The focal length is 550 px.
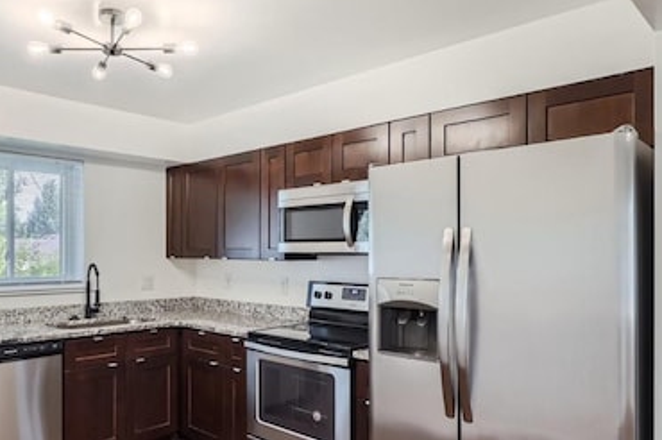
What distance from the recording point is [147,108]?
4.07m

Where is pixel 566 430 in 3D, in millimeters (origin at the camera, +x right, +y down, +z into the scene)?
(781, 718, 1991)

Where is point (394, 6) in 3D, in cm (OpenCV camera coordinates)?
(26, -94, 258)

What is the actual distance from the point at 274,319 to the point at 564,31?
8.54ft

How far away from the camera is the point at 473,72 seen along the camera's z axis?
9.92 feet

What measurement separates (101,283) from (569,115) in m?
3.39

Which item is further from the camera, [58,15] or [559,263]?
[58,15]

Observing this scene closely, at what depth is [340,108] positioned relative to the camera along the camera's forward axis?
3.61 metres

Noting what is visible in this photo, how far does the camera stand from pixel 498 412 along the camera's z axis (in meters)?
2.12

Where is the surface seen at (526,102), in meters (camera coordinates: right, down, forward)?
(0.88, -0.54, 2.78)

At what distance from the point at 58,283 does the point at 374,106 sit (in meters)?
2.64

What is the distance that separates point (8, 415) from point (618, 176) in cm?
329

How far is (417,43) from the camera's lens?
304cm

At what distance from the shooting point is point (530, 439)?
2.05 meters

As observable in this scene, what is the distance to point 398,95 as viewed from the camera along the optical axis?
3331 mm

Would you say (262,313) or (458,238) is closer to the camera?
(458,238)

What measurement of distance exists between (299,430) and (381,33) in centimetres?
219

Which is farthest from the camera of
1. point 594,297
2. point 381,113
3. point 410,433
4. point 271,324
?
point 271,324

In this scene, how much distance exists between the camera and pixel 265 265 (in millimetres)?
4322

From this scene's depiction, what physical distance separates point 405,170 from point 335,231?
1.04 metres

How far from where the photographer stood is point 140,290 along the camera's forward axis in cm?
447

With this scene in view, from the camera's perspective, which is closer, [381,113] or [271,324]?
[381,113]

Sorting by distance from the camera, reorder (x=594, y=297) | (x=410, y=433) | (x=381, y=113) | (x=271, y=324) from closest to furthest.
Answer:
(x=594, y=297)
(x=410, y=433)
(x=381, y=113)
(x=271, y=324)
